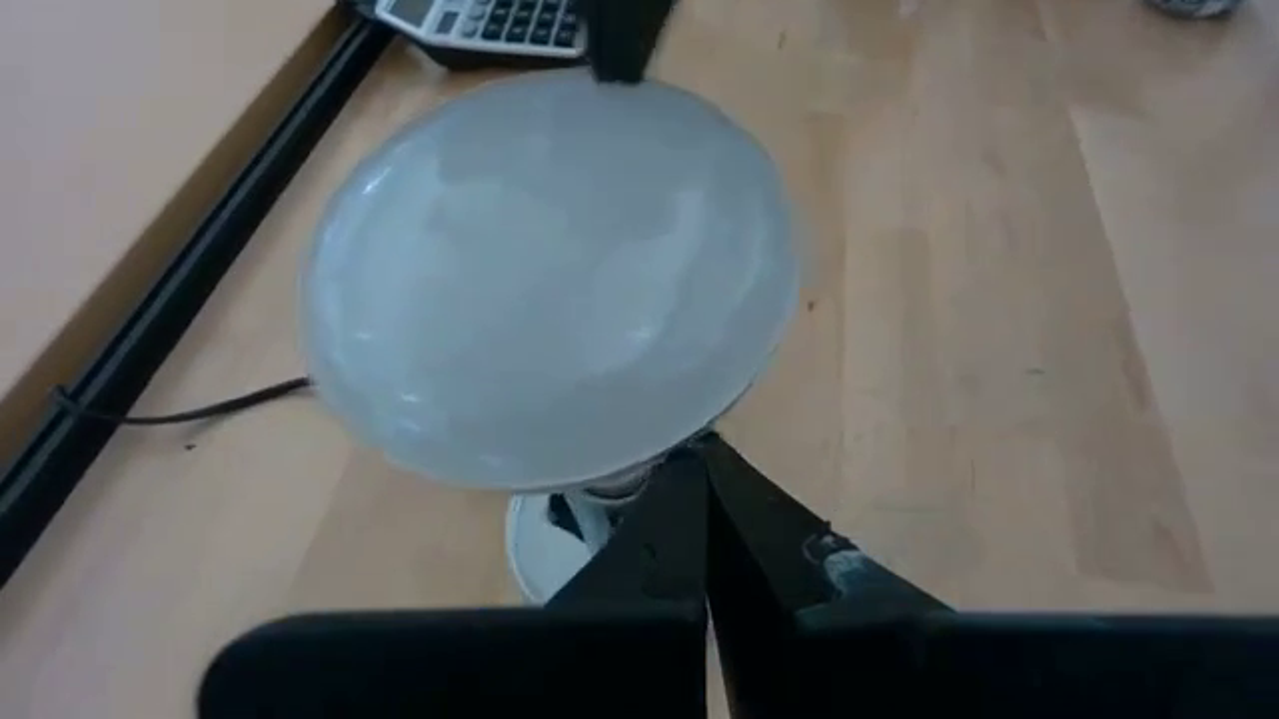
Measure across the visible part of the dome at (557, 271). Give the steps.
True size ≈ 8.6 cm
Opposite edges: (386, 450), (714, 108)
Size in the image = √((714 − 386)² + (450 − 108)²) = 474 px
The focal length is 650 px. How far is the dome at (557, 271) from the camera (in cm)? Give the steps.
Depth = focal length × true size / size in the image = 650 × 8.6 / 474 = 11.8 cm
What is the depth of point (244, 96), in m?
0.46
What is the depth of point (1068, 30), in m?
0.43
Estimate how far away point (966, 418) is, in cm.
27.7
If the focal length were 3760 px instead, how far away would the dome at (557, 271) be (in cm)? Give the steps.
Depth = focal length × true size / size in the image = 3760 × 8.6 / 474 = 68.2 cm
